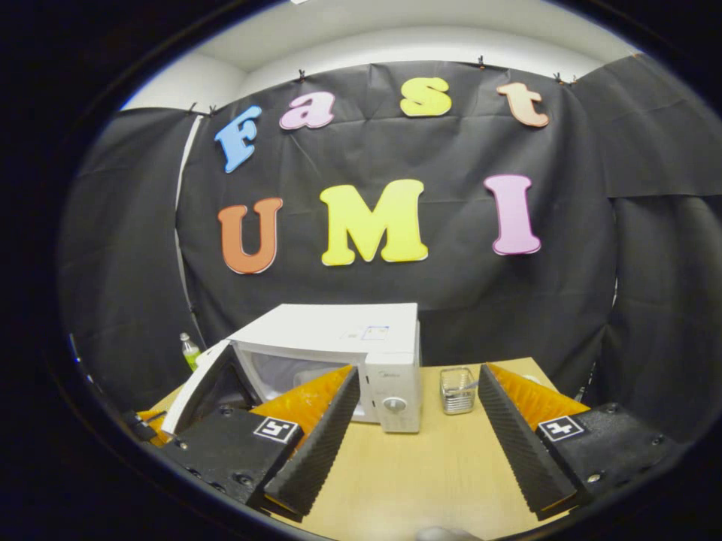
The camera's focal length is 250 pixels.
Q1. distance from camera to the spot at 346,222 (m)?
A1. 0.82 m

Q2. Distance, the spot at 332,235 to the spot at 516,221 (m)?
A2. 0.64 m

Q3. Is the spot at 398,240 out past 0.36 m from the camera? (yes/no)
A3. Yes

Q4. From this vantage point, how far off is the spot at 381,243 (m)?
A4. 0.81 m

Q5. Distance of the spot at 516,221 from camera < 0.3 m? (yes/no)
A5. No

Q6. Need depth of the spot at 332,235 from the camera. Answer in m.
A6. 0.83 m

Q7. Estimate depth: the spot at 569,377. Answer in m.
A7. 0.65 m

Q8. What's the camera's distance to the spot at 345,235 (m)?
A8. 0.83 m

